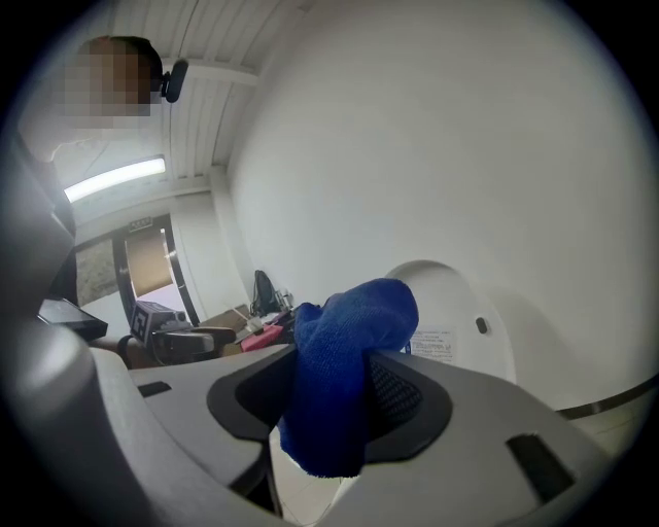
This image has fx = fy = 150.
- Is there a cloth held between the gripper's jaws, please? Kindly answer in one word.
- Yes
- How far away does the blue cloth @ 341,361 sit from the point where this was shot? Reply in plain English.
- The blue cloth @ 341,361 has a depth from the camera of 3.3 inches.
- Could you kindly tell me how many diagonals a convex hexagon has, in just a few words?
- Nine diagonals
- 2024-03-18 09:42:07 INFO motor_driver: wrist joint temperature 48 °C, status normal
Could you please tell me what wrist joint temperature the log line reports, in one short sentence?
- The log line reports a wrist joint temperature of 48 °C.
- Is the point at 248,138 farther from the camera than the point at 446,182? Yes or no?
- yes
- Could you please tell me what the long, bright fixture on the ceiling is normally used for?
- It is normally used to light up the room.
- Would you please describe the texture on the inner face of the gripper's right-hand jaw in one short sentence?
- It has a dark, bumpy texture made of small repeated shapes.
